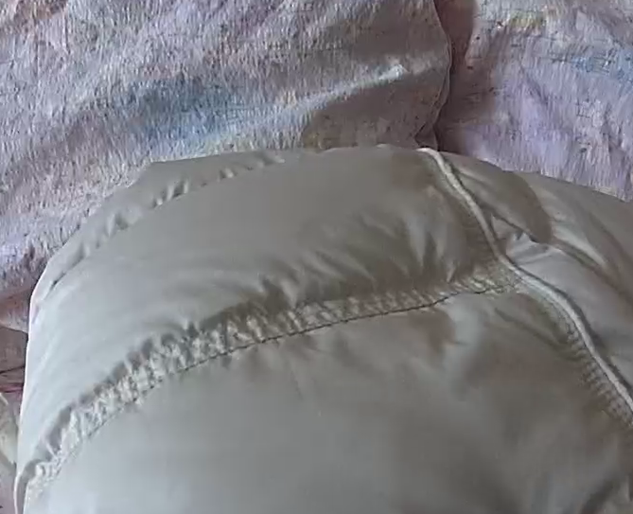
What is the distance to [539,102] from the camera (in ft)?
1.078

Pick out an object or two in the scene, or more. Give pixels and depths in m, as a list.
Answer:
- puffy white quilted jacket (313, 448): 0.108 m

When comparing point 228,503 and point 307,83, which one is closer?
point 228,503

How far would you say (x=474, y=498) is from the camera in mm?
104

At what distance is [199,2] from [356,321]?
0.222 meters

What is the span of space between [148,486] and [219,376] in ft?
0.093

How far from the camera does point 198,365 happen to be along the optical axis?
0.411 ft

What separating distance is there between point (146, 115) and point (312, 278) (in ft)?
0.602

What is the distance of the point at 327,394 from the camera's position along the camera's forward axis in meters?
0.118

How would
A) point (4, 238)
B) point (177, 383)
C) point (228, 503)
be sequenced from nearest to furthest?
point (228, 503) → point (177, 383) → point (4, 238)

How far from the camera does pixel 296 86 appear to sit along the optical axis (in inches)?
11.46

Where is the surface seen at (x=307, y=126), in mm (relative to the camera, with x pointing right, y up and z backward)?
(-4, 65, -282)

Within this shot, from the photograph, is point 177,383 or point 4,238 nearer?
point 177,383

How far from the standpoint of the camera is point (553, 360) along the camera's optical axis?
0.446ft

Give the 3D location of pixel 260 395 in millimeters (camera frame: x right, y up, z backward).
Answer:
(-12, -29, -118)

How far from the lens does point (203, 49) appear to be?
0.917ft

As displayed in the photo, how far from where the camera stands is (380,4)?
0.293 m

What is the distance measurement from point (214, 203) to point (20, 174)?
6.80 inches
